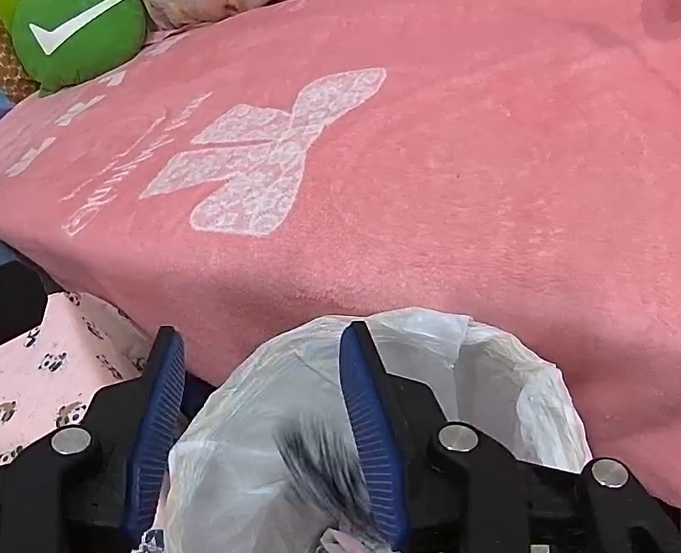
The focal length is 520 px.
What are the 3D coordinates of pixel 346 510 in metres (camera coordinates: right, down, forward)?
(0.011, 0.208, 0.430)

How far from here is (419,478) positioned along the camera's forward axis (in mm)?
81

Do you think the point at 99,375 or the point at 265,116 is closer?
the point at 99,375

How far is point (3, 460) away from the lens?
37.6cm

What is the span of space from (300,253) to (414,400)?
0.30 metres

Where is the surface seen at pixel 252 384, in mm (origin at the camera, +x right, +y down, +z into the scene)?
(-59, 75, 351)

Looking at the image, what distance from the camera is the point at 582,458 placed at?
9.42 inches

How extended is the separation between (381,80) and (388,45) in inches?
3.32

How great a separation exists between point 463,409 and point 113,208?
41.9cm

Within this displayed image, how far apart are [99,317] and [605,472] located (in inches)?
24.40

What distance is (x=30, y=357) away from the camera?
0.47 meters

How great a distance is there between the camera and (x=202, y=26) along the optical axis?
3.501 ft

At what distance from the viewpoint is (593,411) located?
296mm

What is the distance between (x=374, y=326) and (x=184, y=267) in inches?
7.59

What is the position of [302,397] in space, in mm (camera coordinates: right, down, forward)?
(-27, 90, 380)

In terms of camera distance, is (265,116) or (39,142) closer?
(265,116)

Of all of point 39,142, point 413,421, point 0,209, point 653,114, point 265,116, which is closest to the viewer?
point 413,421

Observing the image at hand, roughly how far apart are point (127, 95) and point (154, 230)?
513 millimetres

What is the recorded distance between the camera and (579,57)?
42.7cm

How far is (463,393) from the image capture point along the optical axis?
35.0 centimetres

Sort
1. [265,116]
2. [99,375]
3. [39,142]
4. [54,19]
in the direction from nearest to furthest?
[99,375]
[265,116]
[39,142]
[54,19]

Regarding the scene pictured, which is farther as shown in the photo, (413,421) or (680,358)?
(680,358)

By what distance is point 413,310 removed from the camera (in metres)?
0.33
